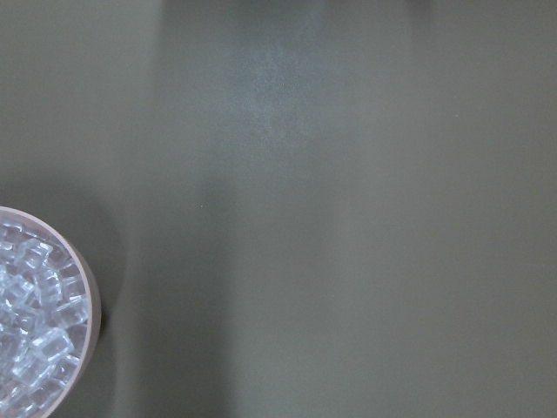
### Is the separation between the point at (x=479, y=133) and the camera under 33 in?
Yep.

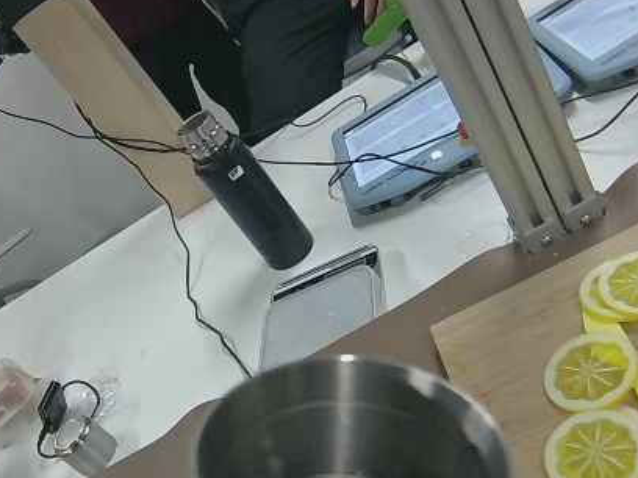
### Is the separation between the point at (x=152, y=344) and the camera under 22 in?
Nope.

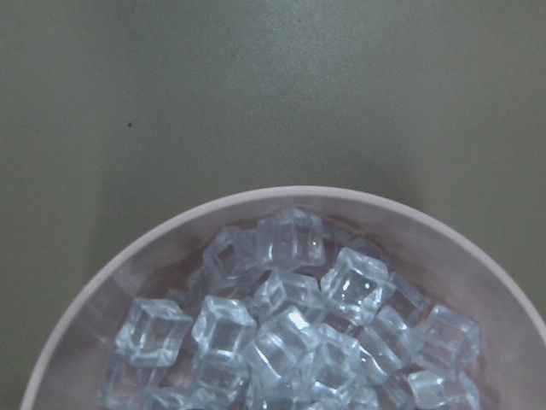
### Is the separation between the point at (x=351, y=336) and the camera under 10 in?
Yep.

